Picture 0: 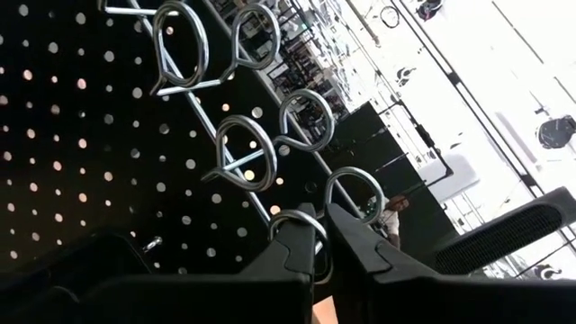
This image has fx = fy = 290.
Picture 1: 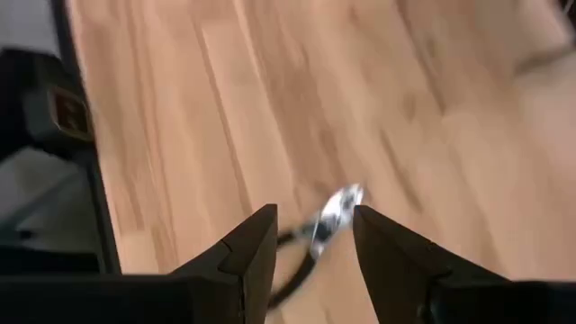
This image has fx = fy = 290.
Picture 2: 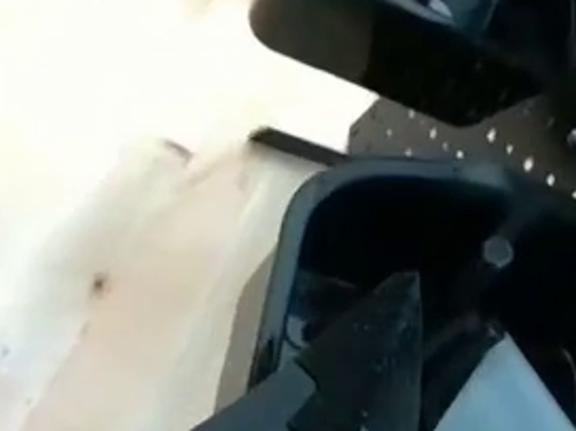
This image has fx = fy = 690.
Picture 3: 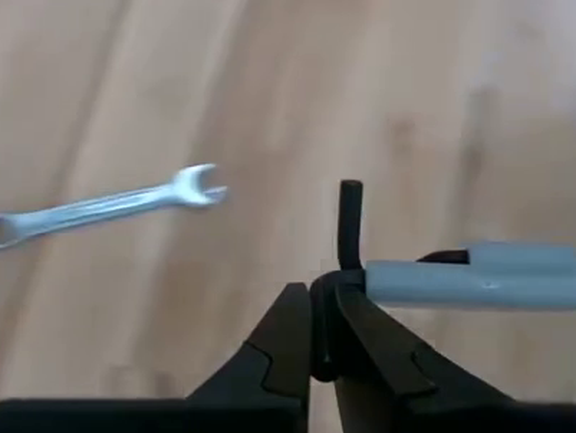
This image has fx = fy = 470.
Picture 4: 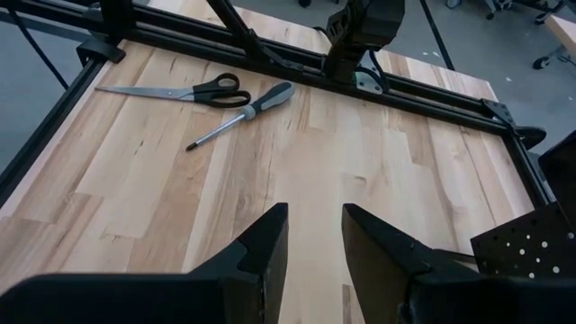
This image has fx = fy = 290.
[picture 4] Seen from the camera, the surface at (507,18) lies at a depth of 3164 millimetres.
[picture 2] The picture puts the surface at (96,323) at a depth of 393 millimetres.
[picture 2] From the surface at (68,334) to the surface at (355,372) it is 339 millimetres.
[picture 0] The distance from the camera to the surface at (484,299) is 34 millimetres.
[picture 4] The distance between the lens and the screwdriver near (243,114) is 424 millimetres.
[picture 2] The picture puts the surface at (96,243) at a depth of 406 millimetres.
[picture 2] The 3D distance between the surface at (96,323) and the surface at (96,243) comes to 44 millimetres.
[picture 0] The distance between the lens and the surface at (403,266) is 61 millimetres.
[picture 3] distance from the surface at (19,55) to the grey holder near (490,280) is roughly 222 millimetres
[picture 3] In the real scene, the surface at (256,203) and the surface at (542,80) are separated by 262 millimetres, point to point.
